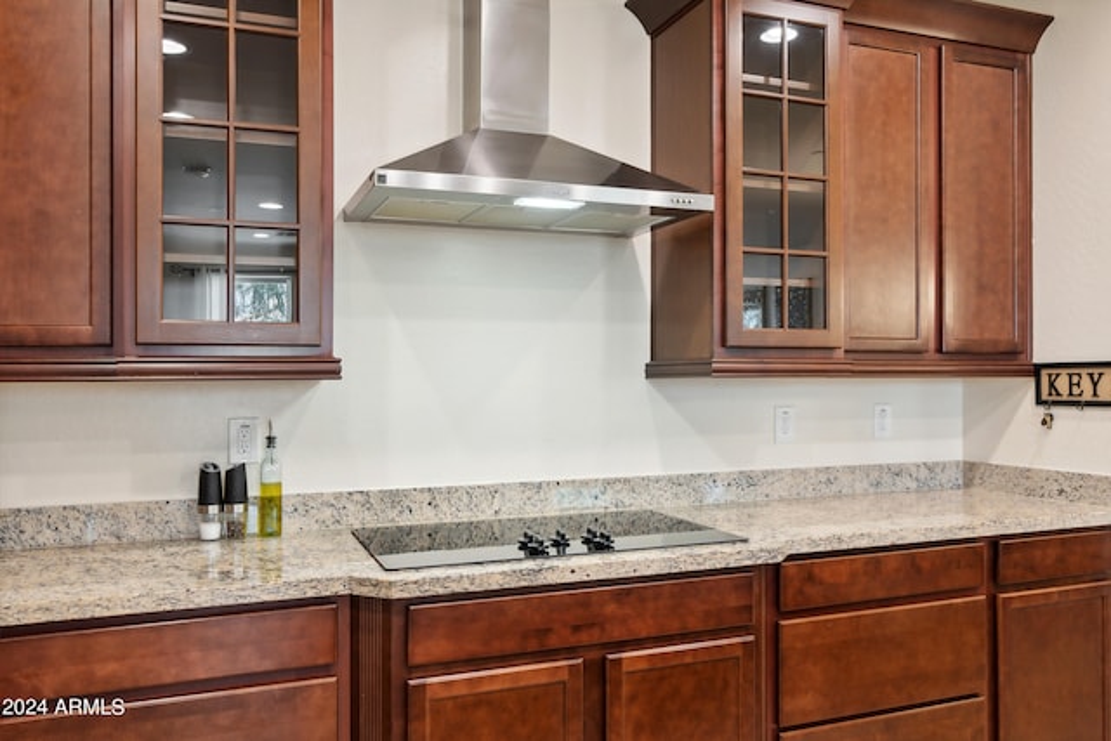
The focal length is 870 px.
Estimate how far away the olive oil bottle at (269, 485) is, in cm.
226.8
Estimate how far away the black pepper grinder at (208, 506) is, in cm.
219.5
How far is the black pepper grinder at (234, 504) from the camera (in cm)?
221.9
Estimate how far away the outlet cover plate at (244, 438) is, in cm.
233.6
